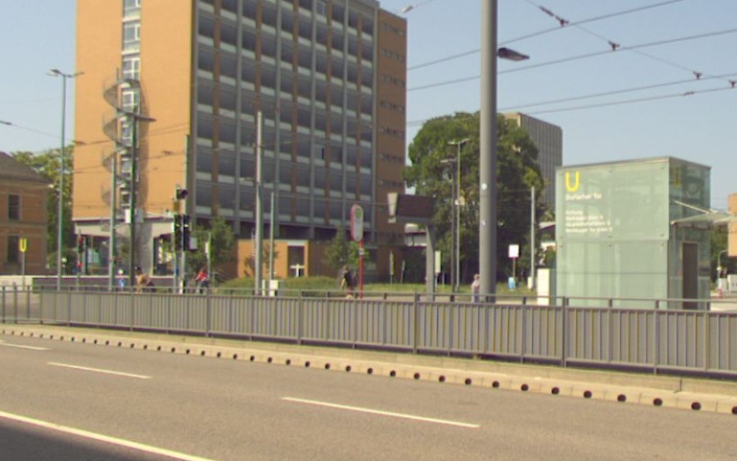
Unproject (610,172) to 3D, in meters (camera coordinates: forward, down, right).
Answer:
(24.94, -1.52, 6.49)

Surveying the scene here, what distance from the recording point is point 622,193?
24679mm

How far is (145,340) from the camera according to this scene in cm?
2016

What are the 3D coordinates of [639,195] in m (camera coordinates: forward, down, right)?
(24.33, -0.89, 7.10)

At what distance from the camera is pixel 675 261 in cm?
2389

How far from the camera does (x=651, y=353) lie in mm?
11676

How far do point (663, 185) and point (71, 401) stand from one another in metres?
17.1

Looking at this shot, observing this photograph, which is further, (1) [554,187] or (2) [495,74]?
(1) [554,187]

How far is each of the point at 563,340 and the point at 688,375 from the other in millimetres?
1762

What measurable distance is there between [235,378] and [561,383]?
16.0 feet

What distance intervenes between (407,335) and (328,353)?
180cm

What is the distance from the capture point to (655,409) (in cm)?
1080

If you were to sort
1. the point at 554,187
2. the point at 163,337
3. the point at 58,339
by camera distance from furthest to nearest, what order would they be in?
the point at 554,187 > the point at 58,339 > the point at 163,337

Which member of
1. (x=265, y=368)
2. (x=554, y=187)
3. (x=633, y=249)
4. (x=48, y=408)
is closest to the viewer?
(x=48, y=408)

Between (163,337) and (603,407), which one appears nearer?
(603,407)

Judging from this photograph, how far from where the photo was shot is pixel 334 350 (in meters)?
16.5

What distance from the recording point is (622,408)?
11128mm

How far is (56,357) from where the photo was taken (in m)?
18.1

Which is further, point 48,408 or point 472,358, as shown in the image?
point 472,358

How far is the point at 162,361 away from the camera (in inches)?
687

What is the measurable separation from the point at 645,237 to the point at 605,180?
1913mm

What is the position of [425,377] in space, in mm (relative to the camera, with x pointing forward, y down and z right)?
(13747, 2057, 839)

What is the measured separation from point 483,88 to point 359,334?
440cm
